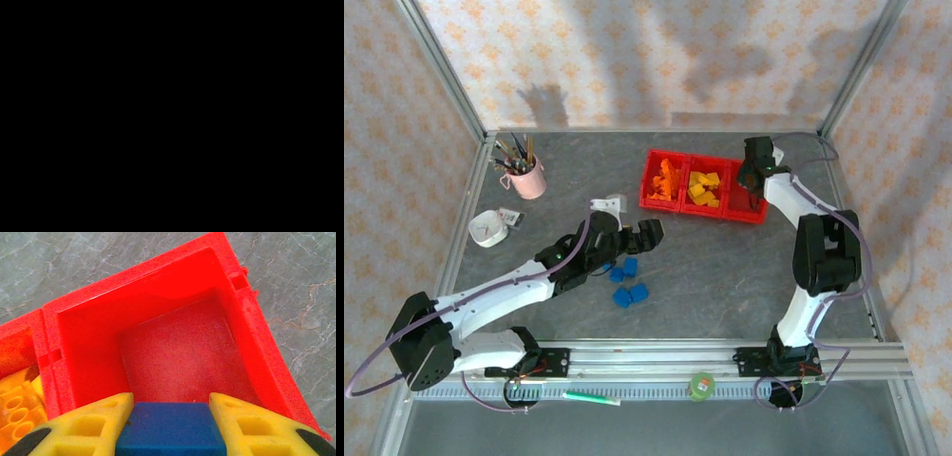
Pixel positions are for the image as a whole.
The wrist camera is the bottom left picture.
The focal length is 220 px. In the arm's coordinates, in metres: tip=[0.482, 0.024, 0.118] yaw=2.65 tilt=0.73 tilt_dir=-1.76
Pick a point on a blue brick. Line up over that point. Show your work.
Blue brick: at (170, 434)
Spot straight below the gripper: (173, 404)
Gap right in the picture ≈ 0.005 m
Gap up in the picture ≈ -0.005 m
Picture right, in the arm's axes = (cos(yaw), sin(yaw)) = (cos(2.65), sin(2.65)) = (-0.882, 0.472)
Picture up, in the arm's axes = (-sin(yaw), cos(yaw)) = (-0.472, -0.882)
Move = gap right * picture right + gap up * picture up = 0.005 * (-0.882, 0.472) + (-0.005) * (-0.472, -0.882) = (-0.002, 0.007) m
Target = tip + move = (0.482, 0.024) + (-0.002, 0.007) = (0.480, 0.031) m
Distance to move = sqrt((-0.002)^2 + 0.007^2) = 0.007 m
Lined up before moving (within 0.02 m)? 0.007 < 0.02, so yes
